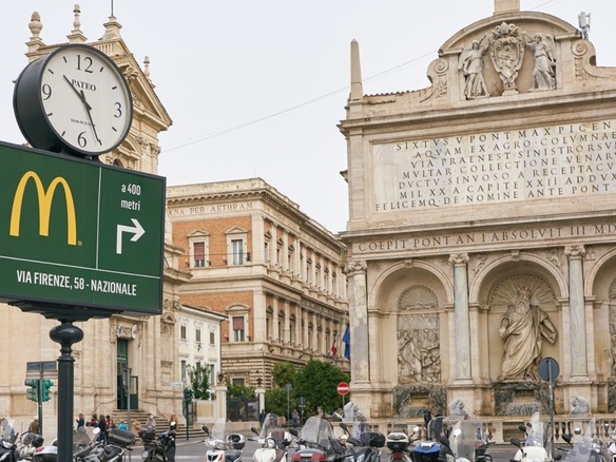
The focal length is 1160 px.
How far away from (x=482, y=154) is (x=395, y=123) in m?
3.60

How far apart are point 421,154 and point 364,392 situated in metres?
9.33

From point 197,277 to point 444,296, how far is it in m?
38.1

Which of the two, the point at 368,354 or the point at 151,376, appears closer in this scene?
the point at 368,354

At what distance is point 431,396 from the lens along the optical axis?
4340 centimetres

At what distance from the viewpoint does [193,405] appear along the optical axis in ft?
207

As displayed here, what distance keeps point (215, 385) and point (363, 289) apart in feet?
88.1

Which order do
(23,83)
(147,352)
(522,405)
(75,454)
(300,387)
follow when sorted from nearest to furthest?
(23,83) → (75,454) → (522,405) → (147,352) → (300,387)

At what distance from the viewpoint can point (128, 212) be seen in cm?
904

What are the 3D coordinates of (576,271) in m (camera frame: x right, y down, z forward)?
(9.57, 1.45, 41.22)

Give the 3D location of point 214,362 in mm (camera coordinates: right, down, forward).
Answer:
(-5689, 8007, 71036)

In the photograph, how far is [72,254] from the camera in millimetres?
8513

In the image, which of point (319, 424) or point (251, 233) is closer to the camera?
point (319, 424)

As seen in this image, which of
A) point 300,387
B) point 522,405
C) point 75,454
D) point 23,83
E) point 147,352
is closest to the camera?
point 23,83

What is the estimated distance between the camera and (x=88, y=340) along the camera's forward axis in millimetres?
51346

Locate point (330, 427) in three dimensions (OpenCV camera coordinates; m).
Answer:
(0.37, 3.19, 18.86)

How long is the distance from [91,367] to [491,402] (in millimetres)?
18537

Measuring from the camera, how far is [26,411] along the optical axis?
49.5 meters

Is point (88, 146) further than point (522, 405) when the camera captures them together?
No

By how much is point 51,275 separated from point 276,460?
1125 centimetres

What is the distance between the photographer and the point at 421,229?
43160mm

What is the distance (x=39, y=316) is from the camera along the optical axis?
50.5 m

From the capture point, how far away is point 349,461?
17.6m
